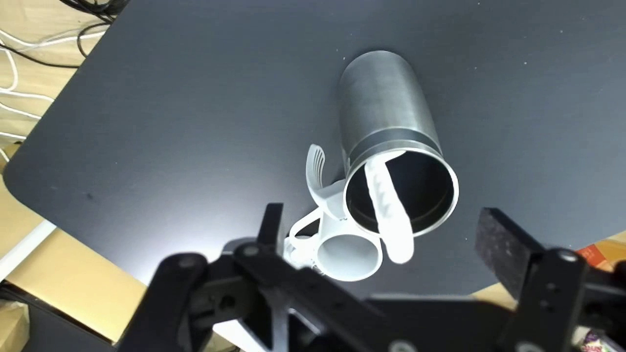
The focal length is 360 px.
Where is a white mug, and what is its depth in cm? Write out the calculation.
Pixel: (342, 251)
Opposite edges: (290, 230), (379, 266)
Size in the image = √((379 - 290)² + (266 - 230)²) = 96 px
Real size ≈ 13.5 cm
Distance = focal length · real size / size in the image = 360 · 13.5 / 96 = 50.6 cm
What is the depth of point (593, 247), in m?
1.46
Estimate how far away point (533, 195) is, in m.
0.54
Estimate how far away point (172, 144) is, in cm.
53.4
